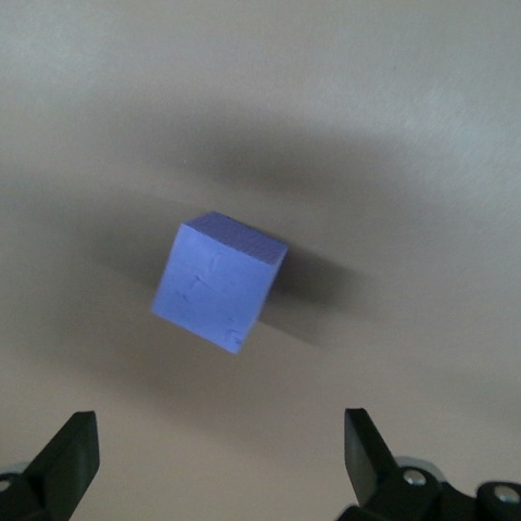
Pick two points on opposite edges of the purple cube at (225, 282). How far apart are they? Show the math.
Real size ≈ 6.2 cm
Opposite edges: (170, 256), (264, 300)
Size in the image = √((264 − 170)² + (300 − 256)²) = 104 px
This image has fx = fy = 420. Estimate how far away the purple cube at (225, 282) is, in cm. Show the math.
Depth = focal length × real size / size in the image = 420 × 6.2 / 104 = 25.0 cm
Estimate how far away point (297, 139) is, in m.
0.273
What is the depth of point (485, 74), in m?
0.238
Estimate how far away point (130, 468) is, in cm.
38.1
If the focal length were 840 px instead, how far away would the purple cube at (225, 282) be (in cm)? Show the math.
Depth = focal length × real size / size in the image = 840 × 6.2 / 104 = 50.1 cm
